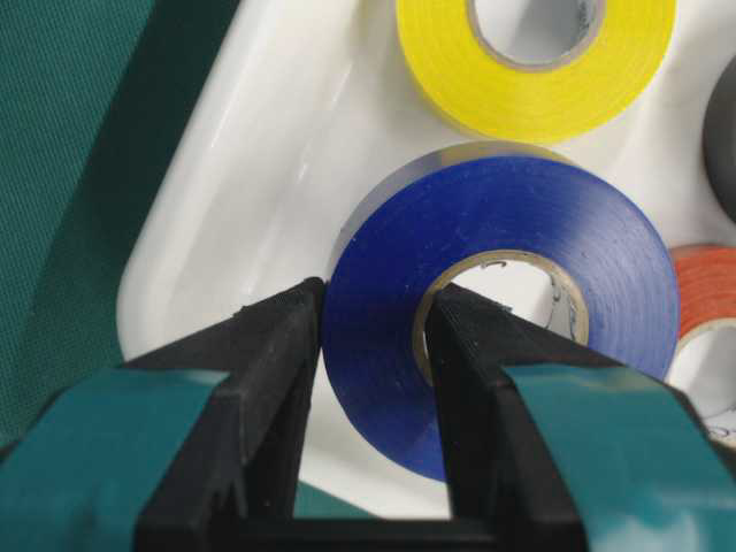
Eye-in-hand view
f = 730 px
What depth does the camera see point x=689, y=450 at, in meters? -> Somewhere near 0.07 meters.
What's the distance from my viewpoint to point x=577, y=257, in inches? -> The depth is 5 inches.
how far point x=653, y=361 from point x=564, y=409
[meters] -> I get 0.04 meters.
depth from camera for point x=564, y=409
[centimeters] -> About 7 centimeters.
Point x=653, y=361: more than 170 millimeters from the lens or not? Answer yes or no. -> No
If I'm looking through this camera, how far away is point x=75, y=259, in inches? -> About 9 inches from the camera.
